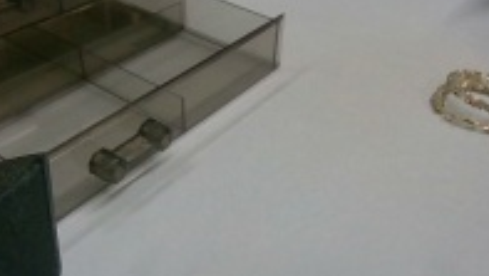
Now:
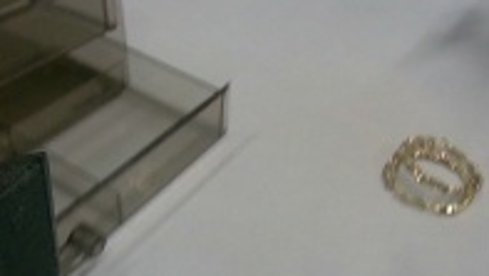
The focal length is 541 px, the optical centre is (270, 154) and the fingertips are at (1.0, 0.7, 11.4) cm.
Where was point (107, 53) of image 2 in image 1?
out of view
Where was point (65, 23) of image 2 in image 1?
out of view
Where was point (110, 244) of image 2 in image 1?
[174, 147]
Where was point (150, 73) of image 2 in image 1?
[206, 10]
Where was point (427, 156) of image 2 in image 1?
[474, 86]
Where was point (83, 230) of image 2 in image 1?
[152, 122]
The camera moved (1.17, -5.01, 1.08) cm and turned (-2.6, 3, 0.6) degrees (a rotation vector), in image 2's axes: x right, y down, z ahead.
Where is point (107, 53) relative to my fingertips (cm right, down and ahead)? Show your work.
Match in image 1: out of view, so can't triangulate
Depth by eye ≈ 28.1 cm
Right of the camera = (x − centre x) × depth / focal length = (107 − 270) × 28.1 / 541 = -8.5 cm
Down from the camera = (y − centre y) × depth / focal length = (53 − 154) × 28.1 / 541 = -5.2 cm
From the fingertips = (right, down, depth) − fingertips = (-8.5, -5.2, 28.1) − (1.0, 0.7, 11.4) = (-9.5, -5.9, 16.7) cm
Between the fingers? no
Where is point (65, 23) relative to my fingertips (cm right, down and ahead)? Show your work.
Match in image 1: out of view, so can't triangulate
Depth by eye ≈ 25.3 cm
Right of the camera = (x − centre x) × depth / focal length = (65 − 270) × 25.3 / 541 = -9.6 cm
Down from the camera = (y − centre y) × depth / focal length = (23 − 154) × 25.3 / 541 = -6.1 cm
From the fingertips = (right, down, depth) − fingertips = (-9.6, -6.1, 25.3) − (1.0, 0.7, 11.4) = (-10.6, -6.8, 13.9) cm
Between the fingers? no
